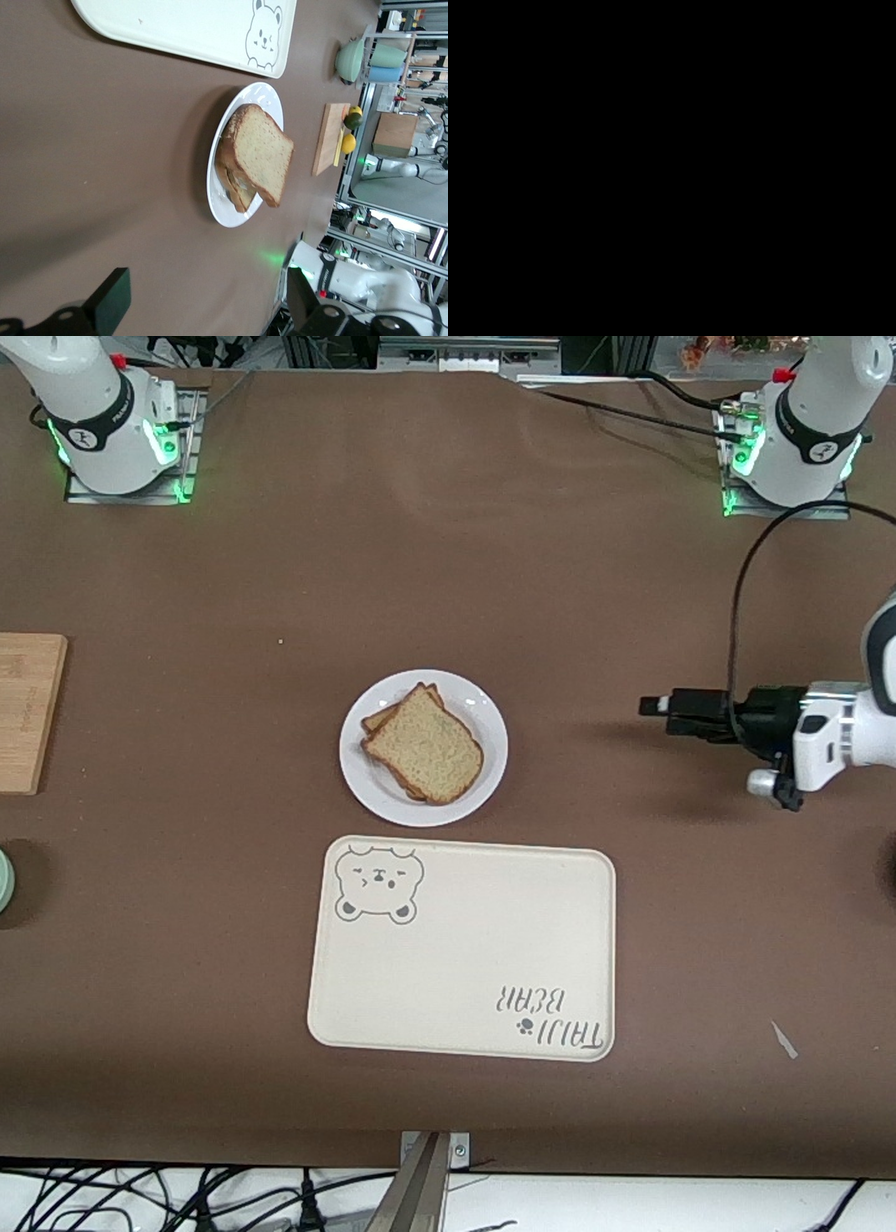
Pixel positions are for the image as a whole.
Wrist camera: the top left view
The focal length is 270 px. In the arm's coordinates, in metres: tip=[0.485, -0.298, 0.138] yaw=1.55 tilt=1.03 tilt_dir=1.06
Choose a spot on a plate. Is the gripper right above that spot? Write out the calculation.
Plate: pixel (223, 207)
Going straight down, the gripper lands at: (81, 202)
Gap right in the image ~ 0.185 m
Gap up in the image ~ -0.115 m
Image right, in the arm's axes = (cos(yaw), sin(yaw)) = (cos(1.55), sin(1.55)) = (0.021, 1.000)
Image up, in the arm's axes = (-sin(yaw), cos(yaw)) = (-1.000, 0.021)
Move = gap right * image right + gap up * image up = 0.185 * (0.021, 1.000) + (-0.115) * (-1.000, 0.021) = (0.119, 0.183) m
Target = tip + move = (0.485, -0.298) + (0.119, 0.183) = (0.604, -0.115) m
Length of the move = sqrt(0.119**2 + 0.183**2) = 0.218 m
Lined up (within 0.02 m)? 0.218 >= 0.02, so no
